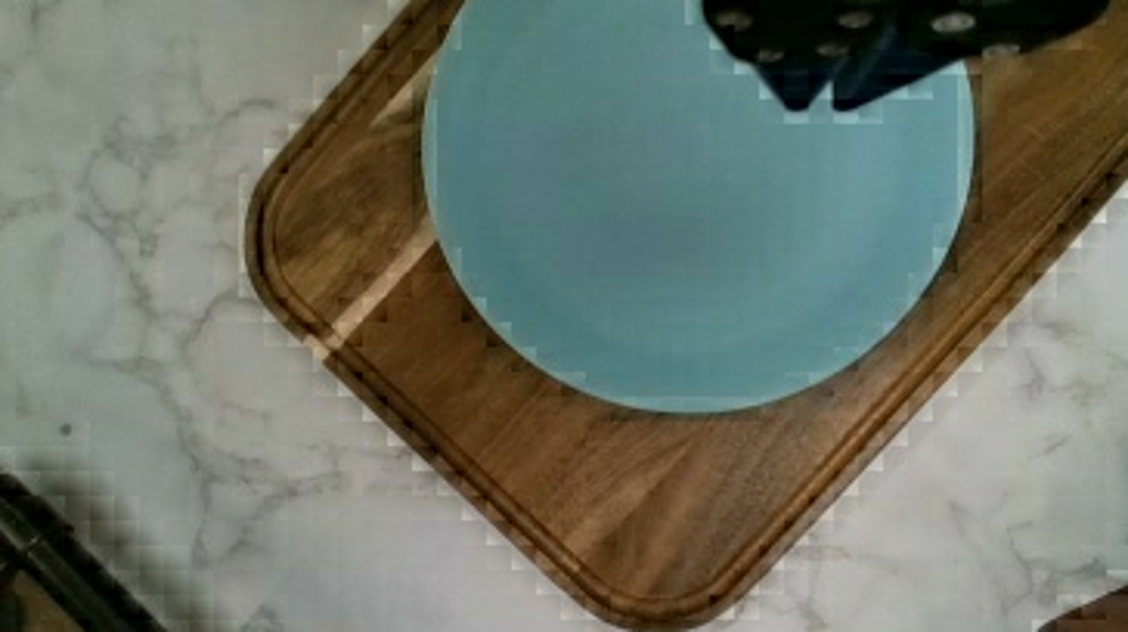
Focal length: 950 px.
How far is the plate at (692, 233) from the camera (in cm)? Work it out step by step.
True size ≈ 24.5 cm
Edge pixels: (425, 129), (931, 276)
Size in pixels = √((931 − 425)² + (276 − 129)²) = 527 px
Depth = focal length × true size / size in pixels = 950 × 24.5 / 527 = 44.2 cm
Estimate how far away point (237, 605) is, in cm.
48.5
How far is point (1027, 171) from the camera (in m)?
0.448
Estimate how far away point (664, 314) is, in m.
0.452
